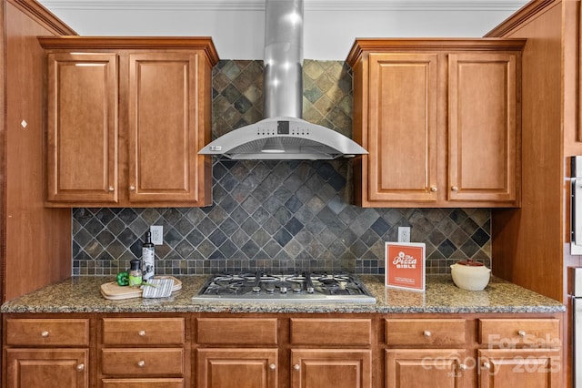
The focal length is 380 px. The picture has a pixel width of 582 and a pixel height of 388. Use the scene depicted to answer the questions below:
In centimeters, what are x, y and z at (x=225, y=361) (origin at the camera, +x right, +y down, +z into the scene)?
(-33, 84, 193)

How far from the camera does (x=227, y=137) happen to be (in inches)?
82.2

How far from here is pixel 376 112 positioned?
7.39 ft

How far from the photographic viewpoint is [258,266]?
261 cm

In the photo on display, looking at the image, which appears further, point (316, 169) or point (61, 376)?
point (316, 169)

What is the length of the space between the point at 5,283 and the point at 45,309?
0.25 metres

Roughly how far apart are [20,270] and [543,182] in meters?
2.81

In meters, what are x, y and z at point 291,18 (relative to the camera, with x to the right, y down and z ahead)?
(0.00, -1.05, 2.30)

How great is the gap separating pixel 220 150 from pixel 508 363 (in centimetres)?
184

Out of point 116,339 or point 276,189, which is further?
point 276,189

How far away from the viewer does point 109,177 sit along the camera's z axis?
2.24m

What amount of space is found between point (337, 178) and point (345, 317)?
3.30 feet

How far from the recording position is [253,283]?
7.57 ft

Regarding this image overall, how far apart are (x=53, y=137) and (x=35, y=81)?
1.04ft

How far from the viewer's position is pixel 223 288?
7.22ft

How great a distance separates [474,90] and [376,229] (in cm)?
105

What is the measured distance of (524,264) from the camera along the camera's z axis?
2227 millimetres

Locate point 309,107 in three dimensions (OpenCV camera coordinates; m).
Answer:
(0.13, -0.59, 2.61)

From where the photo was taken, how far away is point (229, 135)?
209cm

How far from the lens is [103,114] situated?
7.30ft
